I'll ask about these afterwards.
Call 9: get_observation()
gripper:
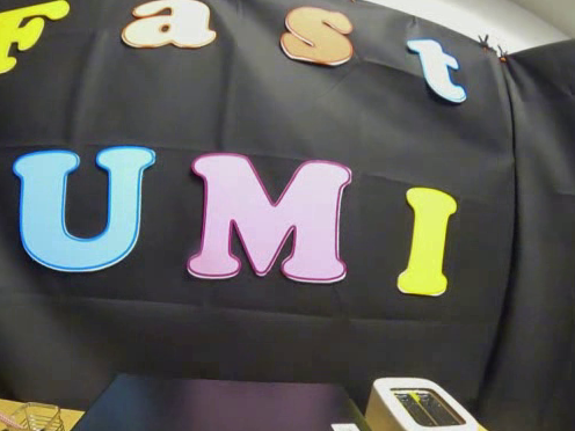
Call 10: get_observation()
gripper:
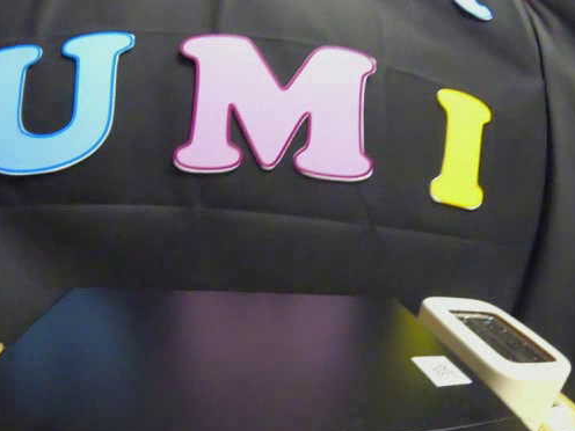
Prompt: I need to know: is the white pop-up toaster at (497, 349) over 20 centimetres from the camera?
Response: Yes

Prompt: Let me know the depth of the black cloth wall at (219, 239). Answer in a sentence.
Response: The distance between the lens and the black cloth wall at (219, 239) is 64.9 centimetres.

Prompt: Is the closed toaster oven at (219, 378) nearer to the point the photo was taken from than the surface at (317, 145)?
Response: Yes

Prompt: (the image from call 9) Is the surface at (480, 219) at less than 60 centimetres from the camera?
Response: No

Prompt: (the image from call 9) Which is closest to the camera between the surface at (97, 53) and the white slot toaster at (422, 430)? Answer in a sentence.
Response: Out of the surface at (97, 53) and the white slot toaster at (422, 430), closest to the camera is the white slot toaster at (422, 430).

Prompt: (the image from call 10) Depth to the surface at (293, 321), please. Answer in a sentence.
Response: Relative to the camera, the surface at (293, 321) sits at a depth of 27.7 centimetres.

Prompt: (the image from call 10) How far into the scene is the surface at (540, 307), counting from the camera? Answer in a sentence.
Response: The surface at (540, 307) sits 86.0 centimetres from the camera.

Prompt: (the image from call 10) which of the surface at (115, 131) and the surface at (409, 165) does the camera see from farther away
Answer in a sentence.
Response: Looking at the surface at (115, 131) and the surface at (409, 165), the one further back is the surface at (409, 165).

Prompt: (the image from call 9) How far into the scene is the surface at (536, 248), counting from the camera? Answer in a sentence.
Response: The estimated depth of the surface at (536, 248) from the camera is 99.4 centimetres.

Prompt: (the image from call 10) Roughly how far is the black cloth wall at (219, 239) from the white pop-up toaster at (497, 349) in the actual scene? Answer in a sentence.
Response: In the real scene, the black cloth wall at (219, 239) and the white pop-up toaster at (497, 349) are separated by 47.7 centimetres, point to point.

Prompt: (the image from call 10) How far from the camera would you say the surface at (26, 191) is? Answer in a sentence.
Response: The depth of the surface at (26, 191) is 53.8 centimetres.

